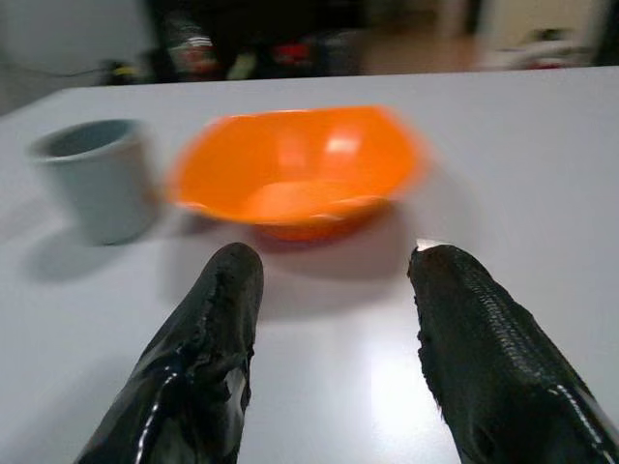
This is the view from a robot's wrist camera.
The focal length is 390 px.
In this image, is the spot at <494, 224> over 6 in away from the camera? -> Yep
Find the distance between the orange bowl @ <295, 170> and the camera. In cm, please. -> It's roughly 38.5 cm from the lens.
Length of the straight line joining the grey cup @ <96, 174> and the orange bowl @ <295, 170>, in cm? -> Somewhere around 17.4 cm.
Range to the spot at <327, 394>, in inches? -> Around 8.5 in.
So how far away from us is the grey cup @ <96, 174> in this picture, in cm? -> Maybe 29.5 cm.
